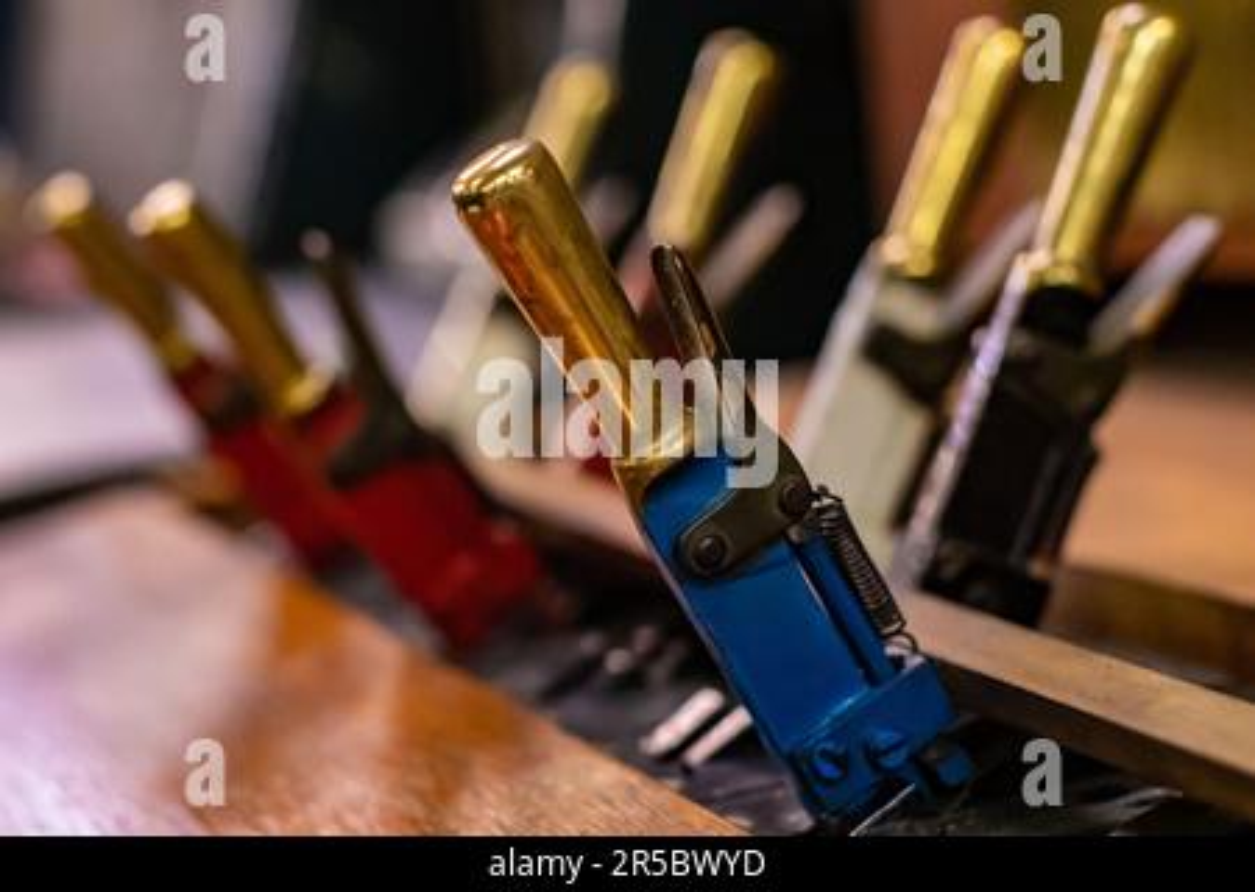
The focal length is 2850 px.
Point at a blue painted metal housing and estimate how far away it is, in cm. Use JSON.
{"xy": [807, 659], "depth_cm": 64.9}
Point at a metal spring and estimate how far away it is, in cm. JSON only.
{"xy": [857, 564], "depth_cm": 64.7}
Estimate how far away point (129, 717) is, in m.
0.850
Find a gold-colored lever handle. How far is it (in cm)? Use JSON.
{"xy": [550, 257], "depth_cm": 61.0}
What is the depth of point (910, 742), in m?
0.657
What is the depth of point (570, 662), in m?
0.854
